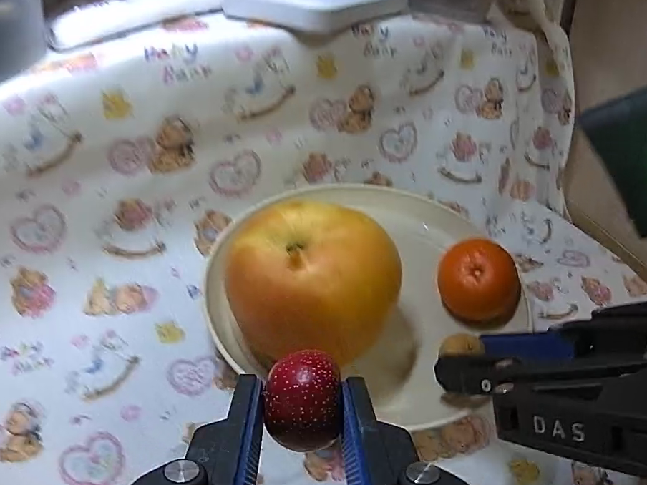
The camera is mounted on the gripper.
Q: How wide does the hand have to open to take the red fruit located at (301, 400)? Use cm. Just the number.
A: 2.1
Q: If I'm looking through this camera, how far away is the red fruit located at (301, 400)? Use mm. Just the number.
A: 111
